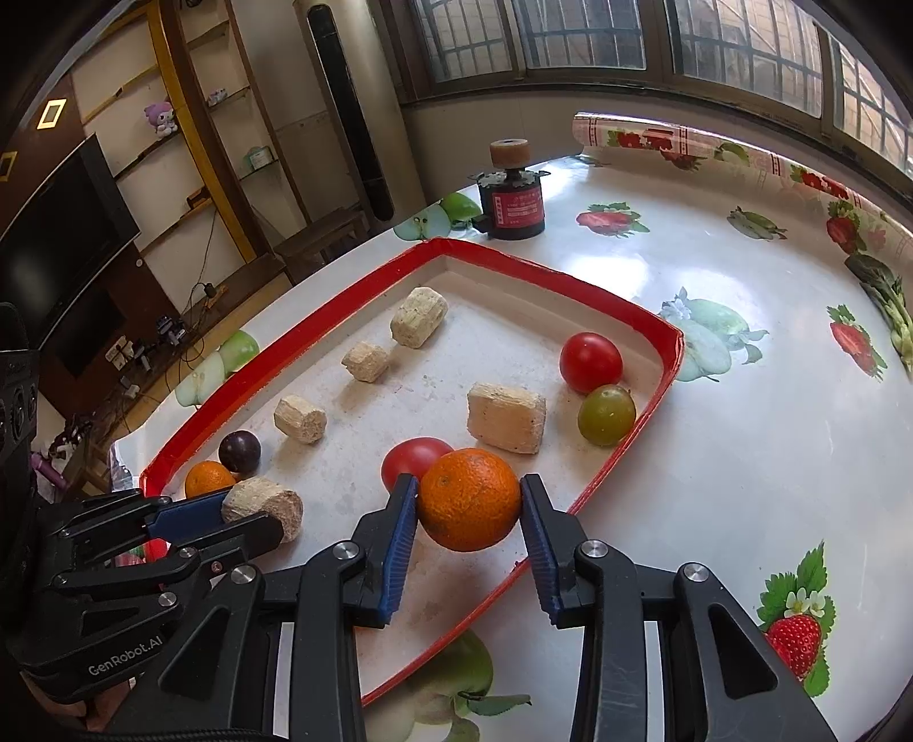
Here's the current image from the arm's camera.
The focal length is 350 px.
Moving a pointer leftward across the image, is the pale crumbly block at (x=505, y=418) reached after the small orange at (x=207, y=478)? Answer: no
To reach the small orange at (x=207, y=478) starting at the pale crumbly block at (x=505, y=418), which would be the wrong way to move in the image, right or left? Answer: right
